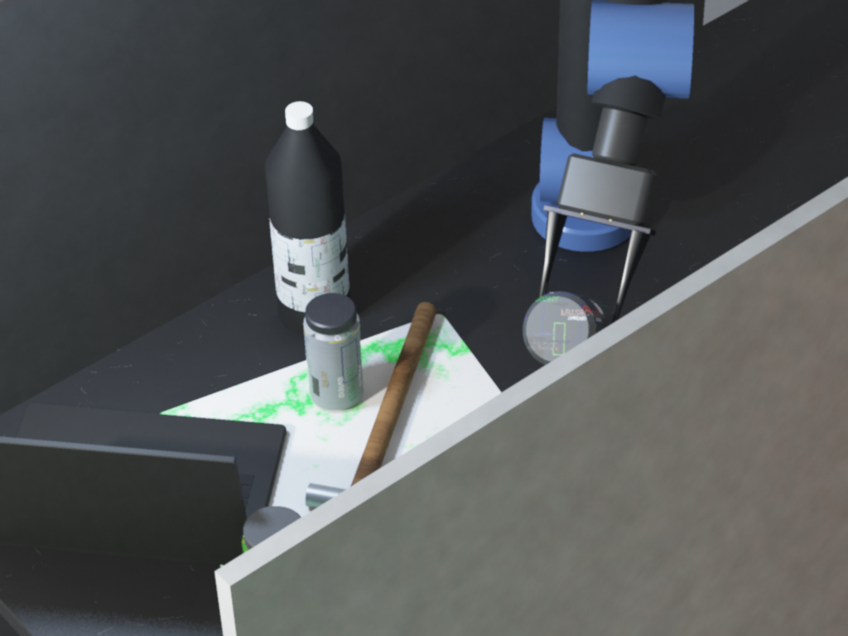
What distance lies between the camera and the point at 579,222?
9.098 ft

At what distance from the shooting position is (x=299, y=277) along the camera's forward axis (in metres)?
2.621

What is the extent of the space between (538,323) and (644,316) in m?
0.452

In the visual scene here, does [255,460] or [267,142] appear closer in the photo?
[255,460]

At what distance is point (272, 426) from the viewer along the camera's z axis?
8.402ft

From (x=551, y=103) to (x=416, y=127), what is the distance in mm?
288

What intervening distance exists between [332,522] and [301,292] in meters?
0.846

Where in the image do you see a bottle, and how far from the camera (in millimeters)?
[305,217], 2555 millimeters

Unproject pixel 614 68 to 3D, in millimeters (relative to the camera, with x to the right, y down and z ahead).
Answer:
(207, -272, 2423)

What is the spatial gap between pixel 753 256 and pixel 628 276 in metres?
0.414

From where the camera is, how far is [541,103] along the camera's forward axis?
11.433 feet

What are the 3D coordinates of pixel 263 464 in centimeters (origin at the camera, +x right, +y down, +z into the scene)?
(-18.1, 16.6, 251.8)

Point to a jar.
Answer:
[333,351]

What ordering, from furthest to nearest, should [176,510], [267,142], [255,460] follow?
[267,142] → [255,460] → [176,510]

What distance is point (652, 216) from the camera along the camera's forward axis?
9.289 ft

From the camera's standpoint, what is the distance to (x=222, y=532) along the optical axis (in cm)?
237.2

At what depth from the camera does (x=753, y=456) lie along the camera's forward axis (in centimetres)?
225.6

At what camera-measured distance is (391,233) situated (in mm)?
2818

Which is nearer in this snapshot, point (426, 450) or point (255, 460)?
point (426, 450)
